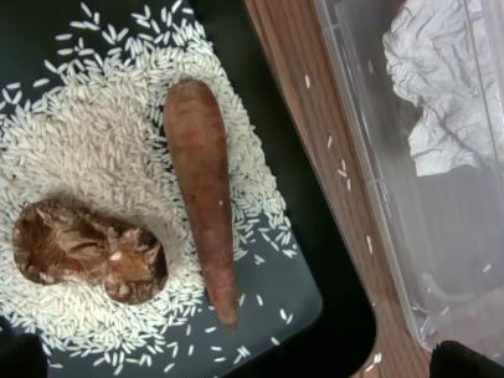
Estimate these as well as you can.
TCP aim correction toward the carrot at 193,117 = 0.019 meters left, 0.033 meters up
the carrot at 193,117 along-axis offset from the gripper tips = 0.103 meters
